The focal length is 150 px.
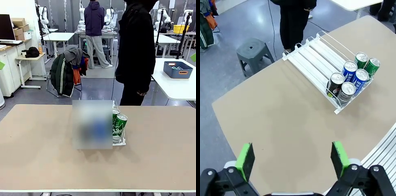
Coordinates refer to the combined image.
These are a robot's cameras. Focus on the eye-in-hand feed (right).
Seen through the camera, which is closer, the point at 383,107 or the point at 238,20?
the point at 383,107

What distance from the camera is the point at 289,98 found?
0.626m

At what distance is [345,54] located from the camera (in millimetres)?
721

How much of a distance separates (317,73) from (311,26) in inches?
70.34

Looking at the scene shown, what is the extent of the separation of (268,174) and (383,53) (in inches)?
33.32

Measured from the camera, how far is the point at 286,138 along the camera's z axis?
0.553 metres

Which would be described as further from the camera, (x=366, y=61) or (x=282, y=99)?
(x=282, y=99)

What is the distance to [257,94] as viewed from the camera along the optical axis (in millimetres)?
638

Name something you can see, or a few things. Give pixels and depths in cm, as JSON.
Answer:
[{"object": "grey stool", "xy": [251, 49], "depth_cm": 137.6}, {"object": "dispenser", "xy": [313, 65], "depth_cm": 68.9}]

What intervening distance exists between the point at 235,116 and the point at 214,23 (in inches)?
77.63

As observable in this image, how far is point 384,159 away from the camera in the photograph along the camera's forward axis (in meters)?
0.613

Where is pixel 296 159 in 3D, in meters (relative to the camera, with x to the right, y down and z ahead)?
(-0.006, 0.232, 0.519)

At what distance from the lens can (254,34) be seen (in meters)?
2.084

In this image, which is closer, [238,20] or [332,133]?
[332,133]

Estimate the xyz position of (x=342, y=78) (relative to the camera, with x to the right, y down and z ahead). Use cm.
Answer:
(16.3, -7.2, 51.6)

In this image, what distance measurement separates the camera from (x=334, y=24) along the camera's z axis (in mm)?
2152

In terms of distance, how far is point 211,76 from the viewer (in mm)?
1765

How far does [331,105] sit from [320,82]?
11.5cm
